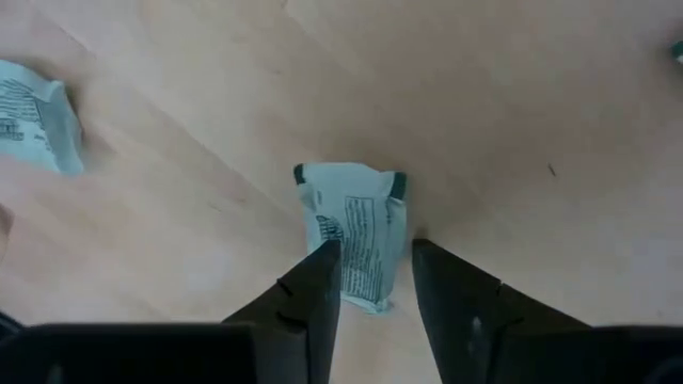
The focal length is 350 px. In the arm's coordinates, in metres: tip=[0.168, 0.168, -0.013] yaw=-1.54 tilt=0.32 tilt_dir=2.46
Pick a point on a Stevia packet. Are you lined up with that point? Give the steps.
Stevia packet: pixel (354, 242)
Where the gripper would land: (376, 252)
Offset right in the picture ≈ -0.006 m
Offset up in the picture ≈ 0.008 m
Picture right, in the arm's axes = (cos(yaw), sin(yaw)) = (cos(-1.54), sin(-1.54)) = (0.031, -1.000)
Picture up, in the arm's axes = (-sin(yaw), cos(yaw)) = (1.000, 0.031)
Move = offset right * picture right + offset up * picture up = -0.006 * (0.031, -1.000) + 0.008 * (1.000, 0.031) = (0.008, 0.006) m
Target = tip + move = (0.168, 0.168) + (0.008, 0.006) = (0.176, 0.174) m
Length of the move = sqrt(0.008^2 + 0.006^2) = 0.010 m
Lined up (within 0.02 m)? 0.010 < 0.02, so yes
